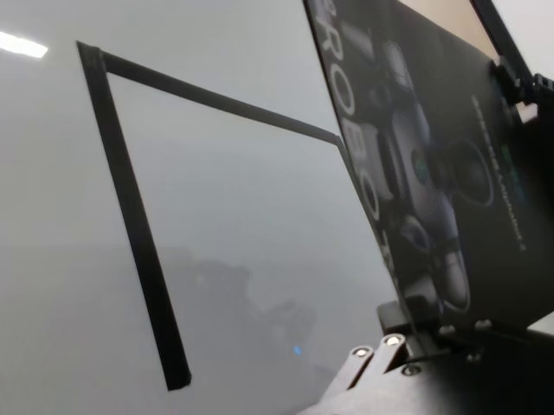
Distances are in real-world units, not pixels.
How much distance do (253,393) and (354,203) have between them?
265 millimetres

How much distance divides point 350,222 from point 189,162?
206 millimetres

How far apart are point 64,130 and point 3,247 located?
7.5 cm

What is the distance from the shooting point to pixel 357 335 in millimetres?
417

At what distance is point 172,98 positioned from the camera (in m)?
0.346

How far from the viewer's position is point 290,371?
331 mm

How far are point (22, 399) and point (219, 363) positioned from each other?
10.8cm

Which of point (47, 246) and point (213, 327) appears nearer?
point (47, 246)

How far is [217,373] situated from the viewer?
28.0cm

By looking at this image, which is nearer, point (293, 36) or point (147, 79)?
point (147, 79)

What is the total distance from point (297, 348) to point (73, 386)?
163 mm

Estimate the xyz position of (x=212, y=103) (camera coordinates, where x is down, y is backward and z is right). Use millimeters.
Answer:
(-84, -383, -52)

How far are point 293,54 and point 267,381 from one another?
34.9cm

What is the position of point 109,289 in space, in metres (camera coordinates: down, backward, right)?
(0.034, -0.249, -0.083)

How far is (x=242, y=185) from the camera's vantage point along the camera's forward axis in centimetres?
37.3

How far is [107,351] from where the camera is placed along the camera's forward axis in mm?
235

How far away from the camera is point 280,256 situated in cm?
37.5

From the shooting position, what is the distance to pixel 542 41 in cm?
141.9

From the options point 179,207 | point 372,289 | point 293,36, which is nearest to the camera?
point 179,207

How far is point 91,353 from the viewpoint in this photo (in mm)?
228

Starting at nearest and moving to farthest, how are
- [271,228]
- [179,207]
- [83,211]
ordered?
[83,211]
[179,207]
[271,228]

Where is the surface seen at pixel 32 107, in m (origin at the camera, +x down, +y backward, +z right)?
(-0.053, -0.255, -0.122)

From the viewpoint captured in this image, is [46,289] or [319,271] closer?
[46,289]
